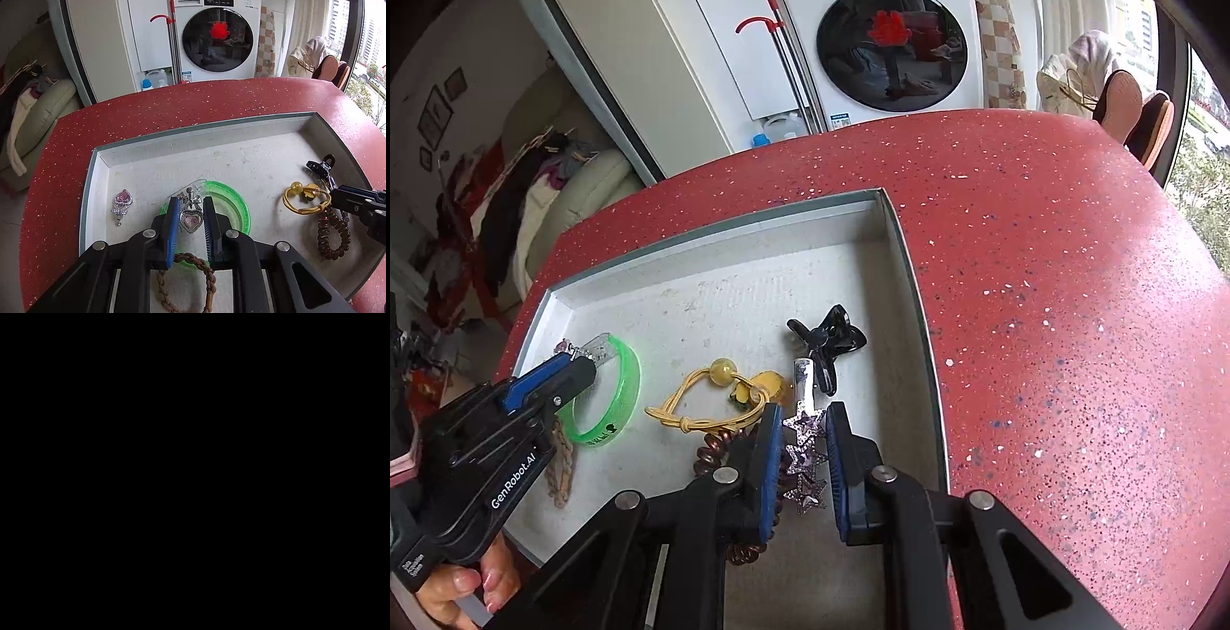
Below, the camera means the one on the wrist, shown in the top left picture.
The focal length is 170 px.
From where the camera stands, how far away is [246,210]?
12.6 cm

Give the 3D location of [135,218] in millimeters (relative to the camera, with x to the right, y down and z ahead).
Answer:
(-53, 58, 140)

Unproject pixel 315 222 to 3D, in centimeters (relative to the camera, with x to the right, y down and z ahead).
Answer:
(12.1, 6.4, 12.2)

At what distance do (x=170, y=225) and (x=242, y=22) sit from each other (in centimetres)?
121.5

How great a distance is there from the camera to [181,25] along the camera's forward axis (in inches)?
31.05

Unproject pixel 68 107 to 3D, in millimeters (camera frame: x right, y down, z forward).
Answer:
(-665, -269, 678)

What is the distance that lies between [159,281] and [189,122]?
19.1cm

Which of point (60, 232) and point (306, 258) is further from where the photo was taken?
point (60, 232)

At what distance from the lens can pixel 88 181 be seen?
13.2cm

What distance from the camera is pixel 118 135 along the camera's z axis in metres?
0.22

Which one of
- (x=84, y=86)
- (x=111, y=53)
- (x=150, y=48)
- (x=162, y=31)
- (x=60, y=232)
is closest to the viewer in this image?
(x=60, y=232)

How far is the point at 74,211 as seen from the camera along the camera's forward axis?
5.82 inches

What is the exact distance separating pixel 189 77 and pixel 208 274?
119.2 centimetres

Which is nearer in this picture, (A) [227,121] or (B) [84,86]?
(A) [227,121]

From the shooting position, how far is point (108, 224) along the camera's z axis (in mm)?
136

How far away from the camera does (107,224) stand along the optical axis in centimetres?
13.6

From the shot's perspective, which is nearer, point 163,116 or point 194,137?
point 194,137

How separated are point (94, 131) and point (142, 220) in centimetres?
18.1

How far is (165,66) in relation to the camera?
1.04 meters

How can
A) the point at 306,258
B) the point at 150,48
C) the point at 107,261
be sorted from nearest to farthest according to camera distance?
the point at 107,261 < the point at 306,258 < the point at 150,48

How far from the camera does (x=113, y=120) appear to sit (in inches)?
9.72

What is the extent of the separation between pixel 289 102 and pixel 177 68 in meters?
0.85

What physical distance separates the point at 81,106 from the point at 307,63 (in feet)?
4.63
